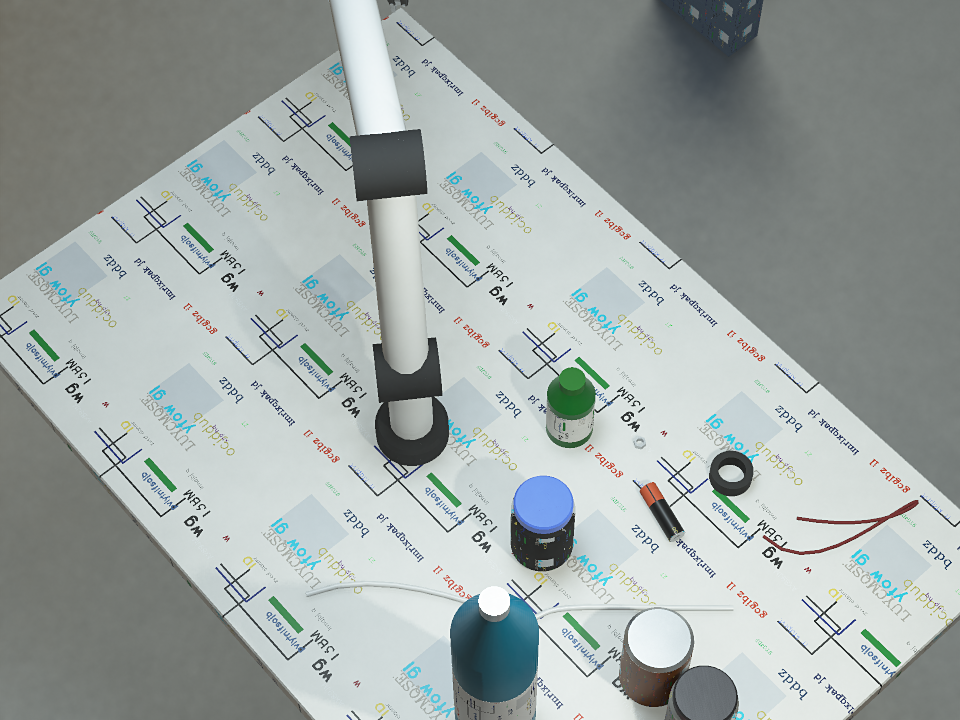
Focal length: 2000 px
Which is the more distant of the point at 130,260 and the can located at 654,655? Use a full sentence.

Between the can located at 654,655 and the point at 130,260, the one that lies farther from the camera is the point at 130,260.

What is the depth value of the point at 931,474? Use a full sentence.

The camera sees the point at 931,474 at a depth of 10.6 feet.

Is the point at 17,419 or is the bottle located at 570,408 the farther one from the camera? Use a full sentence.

From the camera's viewpoint, the farther of the point at 17,419 and the bottle located at 570,408 is the point at 17,419.

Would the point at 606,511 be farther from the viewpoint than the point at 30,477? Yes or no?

No.

